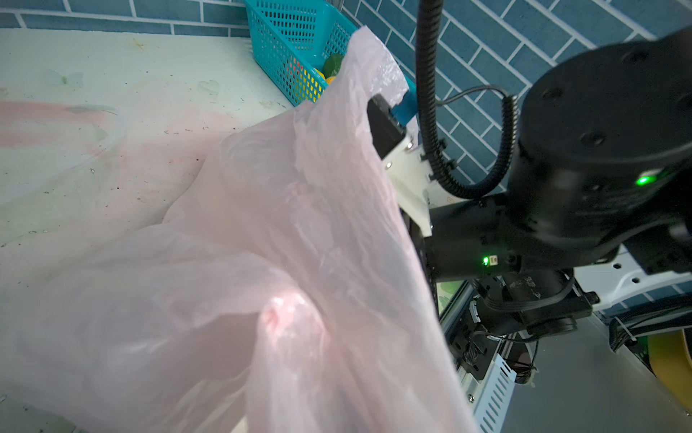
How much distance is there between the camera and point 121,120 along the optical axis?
34.5 centimetres

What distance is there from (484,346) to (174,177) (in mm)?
516

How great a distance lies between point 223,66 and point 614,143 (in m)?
0.589

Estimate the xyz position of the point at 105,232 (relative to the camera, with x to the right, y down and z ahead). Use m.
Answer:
(-0.260, -0.002, 0.270)

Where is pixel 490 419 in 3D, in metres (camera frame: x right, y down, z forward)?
(0.213, 0.241, 0.336)

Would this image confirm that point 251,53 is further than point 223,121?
Yes

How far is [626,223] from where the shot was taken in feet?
0.334

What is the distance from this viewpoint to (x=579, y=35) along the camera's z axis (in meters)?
0.419

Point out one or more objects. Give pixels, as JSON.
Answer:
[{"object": "plastic bag", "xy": [262, 262]}]

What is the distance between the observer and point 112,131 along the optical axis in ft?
1.088

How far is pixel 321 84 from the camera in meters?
0.411

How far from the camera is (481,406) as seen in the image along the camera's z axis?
0.341 meters

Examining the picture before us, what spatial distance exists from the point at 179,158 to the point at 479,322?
521mm

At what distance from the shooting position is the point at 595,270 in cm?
25.7

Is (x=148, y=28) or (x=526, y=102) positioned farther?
(x=148, y=28)

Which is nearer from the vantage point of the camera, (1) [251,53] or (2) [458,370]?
(2) [458,370]

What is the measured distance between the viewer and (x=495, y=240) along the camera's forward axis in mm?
151

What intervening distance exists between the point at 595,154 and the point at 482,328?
37.5 centimetres
